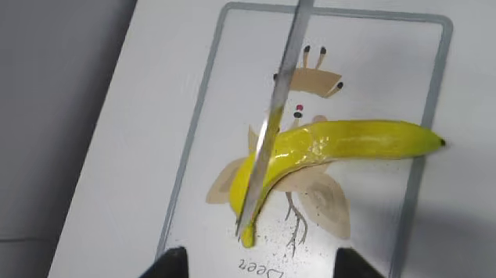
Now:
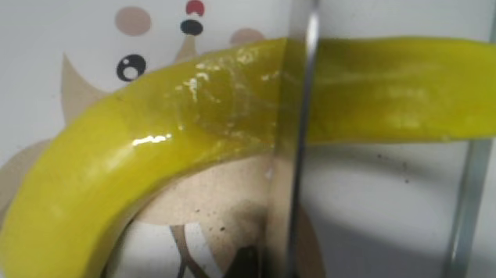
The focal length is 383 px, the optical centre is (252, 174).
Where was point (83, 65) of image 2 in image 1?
[256, 130]
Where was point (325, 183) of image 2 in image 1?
[349, 176]
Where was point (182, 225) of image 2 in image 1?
[290, 191]
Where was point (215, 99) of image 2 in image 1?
[303, 142]
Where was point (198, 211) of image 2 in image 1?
[296, 186]
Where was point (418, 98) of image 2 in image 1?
[373, 141]
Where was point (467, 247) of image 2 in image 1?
[412, 205]
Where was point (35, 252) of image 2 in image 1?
[242, 192]
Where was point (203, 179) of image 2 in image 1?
[299, 174]
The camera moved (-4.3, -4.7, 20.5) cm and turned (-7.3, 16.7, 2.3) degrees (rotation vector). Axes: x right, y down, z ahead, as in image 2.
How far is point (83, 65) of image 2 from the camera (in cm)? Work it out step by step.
Same point in image 1: (256, 130)
Lens distortion: small
Without the rotation = (256, 130) rotated by (7.3, -16.7, -2.3) degrees = (137, 78)
Shift in x = 137 - 83 = 54 px
Pixels from centre = 137 - 252 = -115 px
Depth = (focal length * move right - pixels from centre * move ahead) / shift = (383 * (-4.3) - (-115) * 20.5) / 54 = (-1646.9 - (-2357.5)) / 54 = 710.6 / 54 = 13.2 cm
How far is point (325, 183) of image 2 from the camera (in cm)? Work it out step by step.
Same point in image 1: (349, 176)
Lens distortion: small
Without the rotation = (349, 176) rotated by (7.3, -16.7, -2.3) degrees = (235, 126)
Shift in x = 235 - 325 = -90 px
Pixels from centre = 235 - 252 = -17 px
Depth = (focal length * move right - pixels from centre * move ahead) / shift = (383 * (-4.3) - (-17) * 20.5) / (-90) = (-1646.9 - (-348.5)) / (-90) = -1298.4 / (-90) = 14.4 cm
